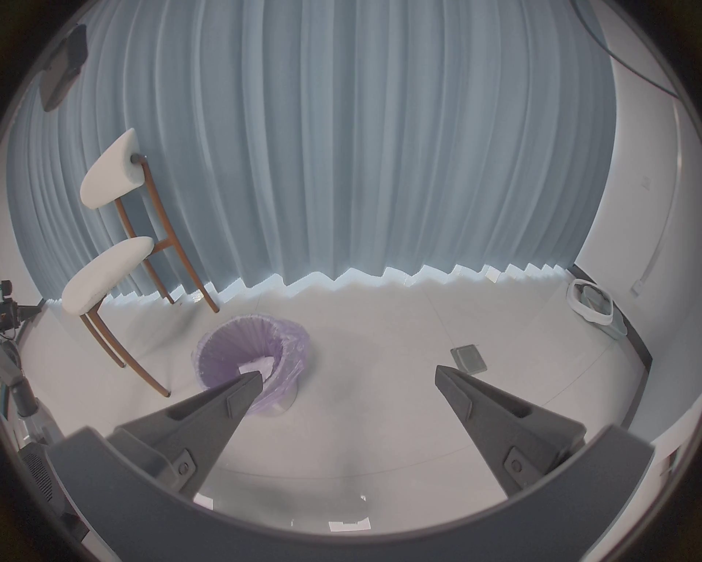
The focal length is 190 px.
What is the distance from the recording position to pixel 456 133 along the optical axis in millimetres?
543

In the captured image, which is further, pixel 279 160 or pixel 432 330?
pixel 432 330

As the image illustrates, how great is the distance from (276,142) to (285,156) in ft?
0.19

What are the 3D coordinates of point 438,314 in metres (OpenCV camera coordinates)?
(0.386, 0.142, 0.775)

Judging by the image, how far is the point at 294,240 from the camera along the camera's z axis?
0.79 metres

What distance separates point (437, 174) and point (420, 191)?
0.321 ft

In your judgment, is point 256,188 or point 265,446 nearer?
point 265,446

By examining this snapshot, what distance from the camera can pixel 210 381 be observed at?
0.33m

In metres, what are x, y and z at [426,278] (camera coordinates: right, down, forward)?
(0.405, -0.017, 0.974)

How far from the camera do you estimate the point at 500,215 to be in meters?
0.74

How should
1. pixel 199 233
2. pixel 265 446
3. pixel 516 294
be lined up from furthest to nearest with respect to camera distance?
pixel 516 294 → pixel 199 233 → pixel 265 446

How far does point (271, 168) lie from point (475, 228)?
0.93 meters

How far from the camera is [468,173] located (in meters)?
0.65

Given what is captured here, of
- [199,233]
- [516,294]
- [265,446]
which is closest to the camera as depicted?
[265,446]

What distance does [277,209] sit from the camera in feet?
2.14

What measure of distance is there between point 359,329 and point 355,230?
1.407 feet

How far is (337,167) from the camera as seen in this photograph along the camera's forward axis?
599 millimetres

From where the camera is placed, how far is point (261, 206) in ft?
2.31

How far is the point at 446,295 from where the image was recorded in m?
0.87

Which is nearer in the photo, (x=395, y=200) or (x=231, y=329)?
(x=231, y=329)

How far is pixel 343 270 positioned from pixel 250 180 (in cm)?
57.5

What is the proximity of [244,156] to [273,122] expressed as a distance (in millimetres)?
178

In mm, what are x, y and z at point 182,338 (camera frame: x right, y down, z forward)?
(-736, 250, 641)
